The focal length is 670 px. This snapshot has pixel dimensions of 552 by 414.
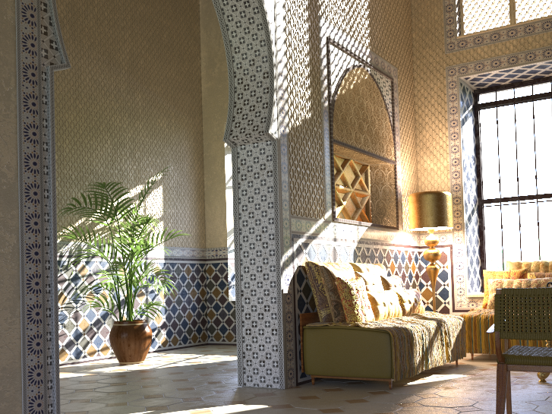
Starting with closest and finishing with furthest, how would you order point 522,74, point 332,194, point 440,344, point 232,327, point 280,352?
point 280,352, point 440,344, point 332,194, point 522,74, point 232,327

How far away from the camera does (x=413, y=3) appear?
42.9ft

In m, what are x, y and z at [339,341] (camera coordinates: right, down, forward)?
(0.78, 1.66, 8.18)

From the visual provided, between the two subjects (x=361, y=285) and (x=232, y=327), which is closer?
(x=361, y=285)

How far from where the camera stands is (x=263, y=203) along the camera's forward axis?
27.9 ft

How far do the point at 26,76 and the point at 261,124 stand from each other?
3564 millimetres

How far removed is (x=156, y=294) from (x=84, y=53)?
4849mm

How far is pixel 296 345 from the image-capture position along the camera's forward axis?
8.49m

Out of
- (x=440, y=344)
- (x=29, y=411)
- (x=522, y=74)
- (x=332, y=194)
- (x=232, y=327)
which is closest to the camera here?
(x=29, y=411)

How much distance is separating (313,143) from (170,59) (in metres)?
6.60

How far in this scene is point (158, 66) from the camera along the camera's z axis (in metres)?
14.5

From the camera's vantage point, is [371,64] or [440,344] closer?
[440,344]

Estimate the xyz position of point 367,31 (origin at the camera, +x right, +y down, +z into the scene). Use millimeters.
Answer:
(1500, -2847, 11236)

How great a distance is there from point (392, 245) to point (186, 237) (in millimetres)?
5146

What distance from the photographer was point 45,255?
536cm

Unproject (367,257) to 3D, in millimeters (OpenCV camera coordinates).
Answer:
(1432, 800, 10521)

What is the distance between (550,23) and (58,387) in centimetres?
1014

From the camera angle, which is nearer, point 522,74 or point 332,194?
point 332,194

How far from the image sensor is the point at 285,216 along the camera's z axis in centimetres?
852

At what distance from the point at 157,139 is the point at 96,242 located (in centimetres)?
327

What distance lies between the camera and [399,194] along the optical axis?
39.0 ft

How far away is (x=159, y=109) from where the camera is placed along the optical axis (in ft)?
47.3

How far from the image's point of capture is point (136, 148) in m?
13.7
